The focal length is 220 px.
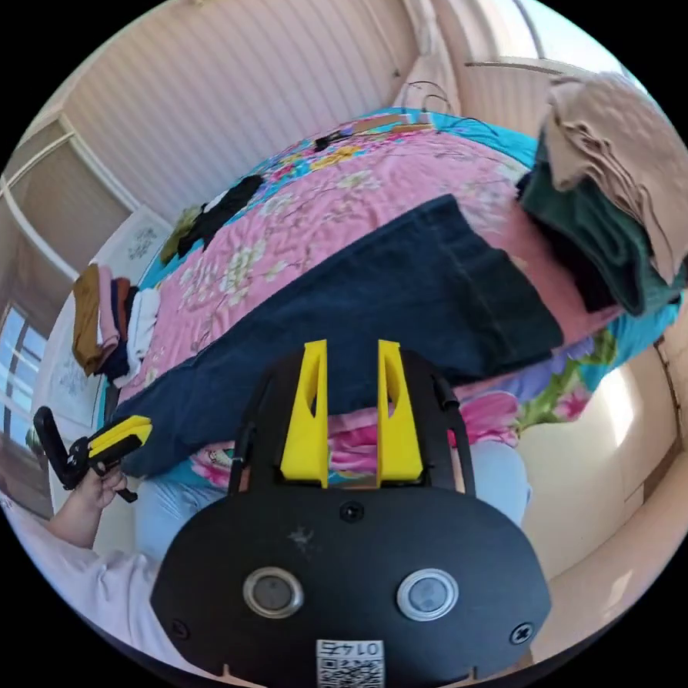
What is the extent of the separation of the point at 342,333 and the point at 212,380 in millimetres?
263

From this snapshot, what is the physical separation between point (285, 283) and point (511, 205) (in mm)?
440

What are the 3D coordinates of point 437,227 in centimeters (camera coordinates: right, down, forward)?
(13.4, -16.7, 26.6)

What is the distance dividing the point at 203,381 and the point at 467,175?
27.86 inches

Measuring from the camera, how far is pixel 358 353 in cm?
25.4

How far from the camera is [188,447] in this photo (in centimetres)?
31.6

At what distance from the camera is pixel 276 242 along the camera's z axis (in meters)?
0.484

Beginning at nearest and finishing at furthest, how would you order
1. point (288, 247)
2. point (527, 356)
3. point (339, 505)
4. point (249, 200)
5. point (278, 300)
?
point (339, 505), point (527, 356), point (278, 300), point (288, 247), point (249, 200)

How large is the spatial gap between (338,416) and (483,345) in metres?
0.181

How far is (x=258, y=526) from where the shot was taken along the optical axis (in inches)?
1.59

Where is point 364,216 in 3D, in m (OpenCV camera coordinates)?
(0.040, -0.255, 0.388)

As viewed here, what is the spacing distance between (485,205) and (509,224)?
0.068 m

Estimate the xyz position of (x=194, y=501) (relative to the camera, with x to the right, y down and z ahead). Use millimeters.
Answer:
(-405, 423, 407)

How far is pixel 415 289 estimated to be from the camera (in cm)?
25.5

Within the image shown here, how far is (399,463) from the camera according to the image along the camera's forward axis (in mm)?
60

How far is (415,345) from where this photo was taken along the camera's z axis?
9.10 inches

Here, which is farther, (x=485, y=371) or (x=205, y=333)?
(x=205, y=333)

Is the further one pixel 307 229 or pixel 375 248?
pixel 307 229

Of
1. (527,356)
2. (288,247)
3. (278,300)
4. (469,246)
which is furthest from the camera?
(288,247)

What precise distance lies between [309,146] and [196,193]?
117.9 centimetres

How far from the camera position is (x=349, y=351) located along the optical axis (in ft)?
0.851

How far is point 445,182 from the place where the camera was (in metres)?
0.360

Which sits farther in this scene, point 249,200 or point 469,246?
point 249,200
